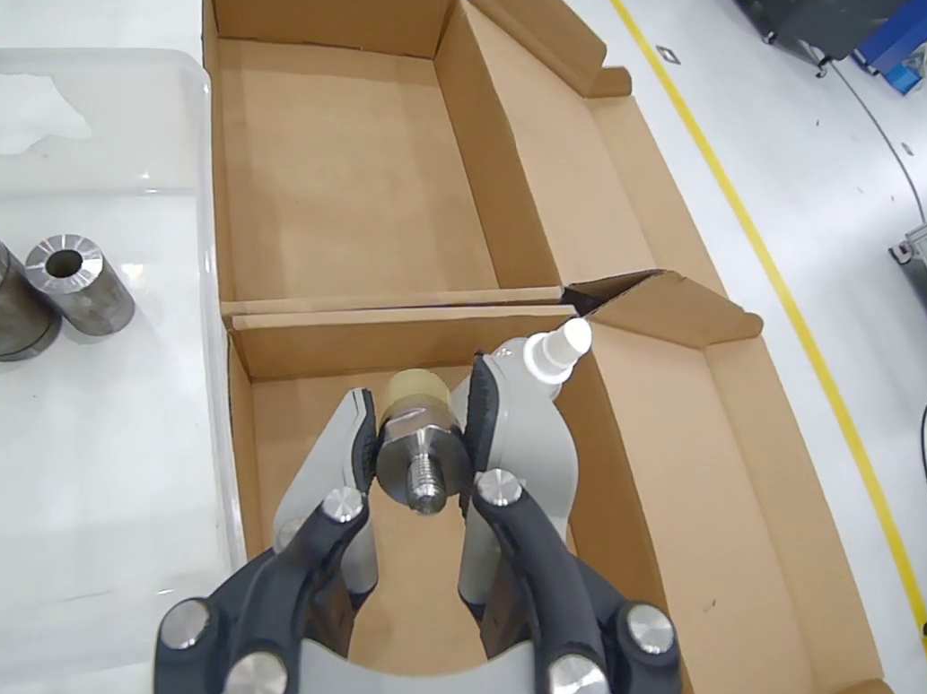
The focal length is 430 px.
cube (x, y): not in this picture
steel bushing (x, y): (80, 285)
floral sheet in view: N
